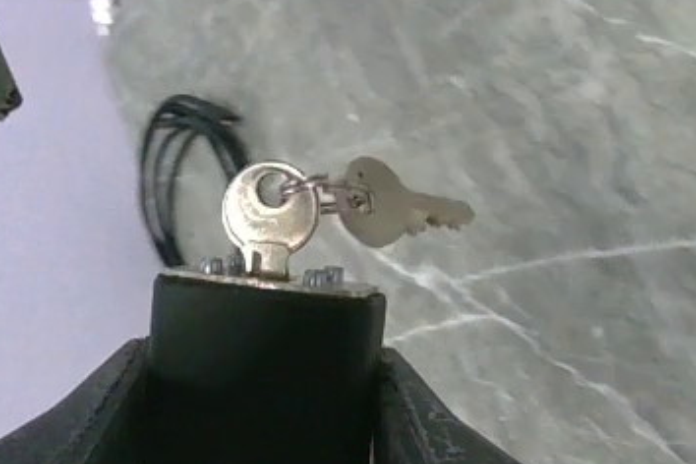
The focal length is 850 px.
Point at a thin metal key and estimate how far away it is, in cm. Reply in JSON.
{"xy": [266, 227], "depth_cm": 12.9}
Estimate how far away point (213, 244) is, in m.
0.64
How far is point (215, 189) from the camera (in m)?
0.63
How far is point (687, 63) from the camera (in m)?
0.32
